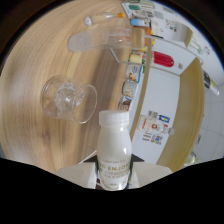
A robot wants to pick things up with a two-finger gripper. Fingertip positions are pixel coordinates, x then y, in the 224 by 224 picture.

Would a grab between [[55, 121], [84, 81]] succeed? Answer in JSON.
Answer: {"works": true}

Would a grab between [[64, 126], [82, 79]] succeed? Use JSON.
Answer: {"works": true}

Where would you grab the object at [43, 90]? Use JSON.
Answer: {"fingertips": [[64, 125], [78, 74]]}

